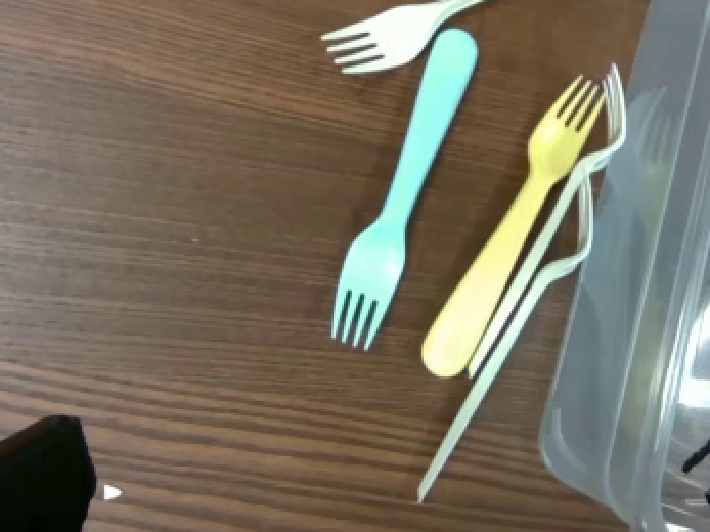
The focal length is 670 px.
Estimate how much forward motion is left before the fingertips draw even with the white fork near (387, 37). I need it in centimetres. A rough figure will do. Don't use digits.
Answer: twenty-five centimetres
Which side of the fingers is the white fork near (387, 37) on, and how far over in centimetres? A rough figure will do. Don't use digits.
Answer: left: one centimetre
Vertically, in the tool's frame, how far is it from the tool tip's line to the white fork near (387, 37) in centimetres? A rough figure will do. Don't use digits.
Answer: up: one centimetre
